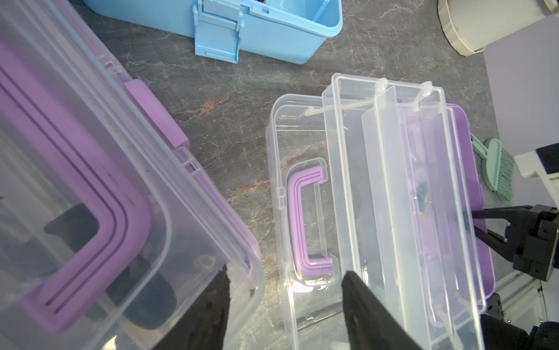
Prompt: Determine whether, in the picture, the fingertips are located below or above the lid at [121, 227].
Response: below

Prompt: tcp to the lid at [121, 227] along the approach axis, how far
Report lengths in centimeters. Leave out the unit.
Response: 0.7

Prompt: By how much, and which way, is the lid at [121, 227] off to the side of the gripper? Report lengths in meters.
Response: left: 0.073

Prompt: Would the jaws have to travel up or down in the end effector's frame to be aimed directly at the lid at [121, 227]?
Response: up

